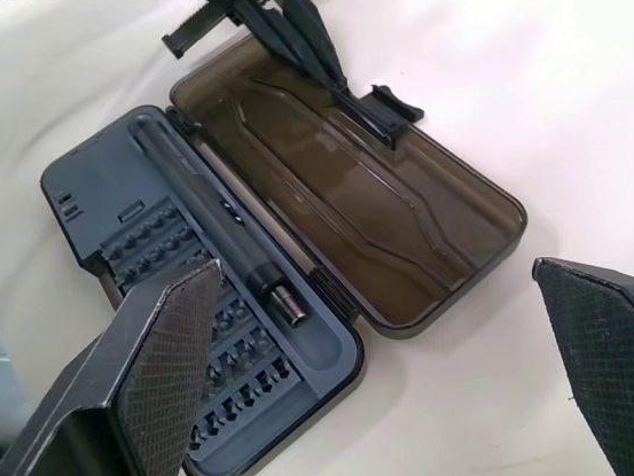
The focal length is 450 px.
Q: camera to point 413,131 distance pls
Tell me briefly.
A: Roughly 23.2cm.
Q: So how far away from us is point 498,447 in this picture? Tell me briefly.
A: Roughly 15.8cm from the viewpoint.
Q: I want to know how far point 514,405 is from the camera. Answer in a sentence.
A: I'd estimate 16.4cm.
Q: For my depth test, please say which of point 425,10 and point 566,367 is the farther object. Answer in a sentence.
A: Point 425,10 lies farther out.
Q: depth from camera for point 355,135
Answer in a sentence.
A: I'd estimate 23.8cm.
Q: Looking at this photo, what's the depth of point 411,86? Answer in a sentence.
A: Point 411,86 sits about 25.3cm away.
